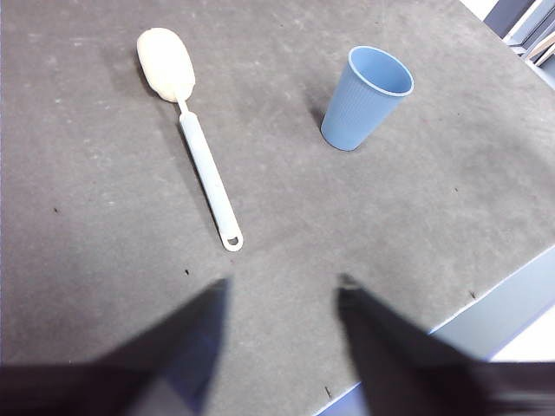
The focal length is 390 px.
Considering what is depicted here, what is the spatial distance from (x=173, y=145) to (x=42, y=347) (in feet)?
0.748

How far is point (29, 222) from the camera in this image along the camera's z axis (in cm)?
32.9

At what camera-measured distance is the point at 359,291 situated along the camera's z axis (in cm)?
11.7

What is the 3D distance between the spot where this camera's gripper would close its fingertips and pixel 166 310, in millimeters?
225

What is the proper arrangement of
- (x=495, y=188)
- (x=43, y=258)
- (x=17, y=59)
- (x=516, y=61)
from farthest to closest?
(x=516, y=61) > (x=495, y=188) > (x=17, y=59) > (x=43, y=258)

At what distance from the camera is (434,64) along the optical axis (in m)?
0.743

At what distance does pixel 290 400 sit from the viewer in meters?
0.321

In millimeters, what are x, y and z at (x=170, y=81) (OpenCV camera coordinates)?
(-126, -141, 438)

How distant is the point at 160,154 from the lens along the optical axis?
415mm

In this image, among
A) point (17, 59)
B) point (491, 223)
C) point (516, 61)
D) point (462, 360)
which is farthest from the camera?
point (516, 61)

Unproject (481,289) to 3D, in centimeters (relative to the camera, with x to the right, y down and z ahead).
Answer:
(23.2, 9.4, 46.5)

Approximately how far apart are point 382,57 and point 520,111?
0.439 meters

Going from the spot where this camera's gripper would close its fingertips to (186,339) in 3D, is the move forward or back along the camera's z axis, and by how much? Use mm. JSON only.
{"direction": "back", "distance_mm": 42}

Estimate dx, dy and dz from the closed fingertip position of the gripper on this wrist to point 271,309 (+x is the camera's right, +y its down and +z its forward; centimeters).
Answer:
(-1.1, 6.6, 22.7)

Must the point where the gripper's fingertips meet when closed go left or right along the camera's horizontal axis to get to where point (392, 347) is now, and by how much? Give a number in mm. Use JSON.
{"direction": "right", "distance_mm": 24}

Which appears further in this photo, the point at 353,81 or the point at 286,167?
the point at 286,167

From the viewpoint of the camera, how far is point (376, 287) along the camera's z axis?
1.360 ft

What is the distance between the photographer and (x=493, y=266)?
493 millimetres

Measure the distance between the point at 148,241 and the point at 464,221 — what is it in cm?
39.7

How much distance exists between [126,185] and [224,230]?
0.104 m

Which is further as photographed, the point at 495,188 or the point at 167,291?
the point at 495,188

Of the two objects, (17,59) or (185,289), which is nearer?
(185,289)

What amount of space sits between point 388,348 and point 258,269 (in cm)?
29.5

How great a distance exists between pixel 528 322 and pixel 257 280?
0.331 meters

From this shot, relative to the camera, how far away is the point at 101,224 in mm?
349

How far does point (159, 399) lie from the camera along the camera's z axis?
0.078 meters

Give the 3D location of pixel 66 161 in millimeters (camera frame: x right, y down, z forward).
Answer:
(-204, -44, 372)
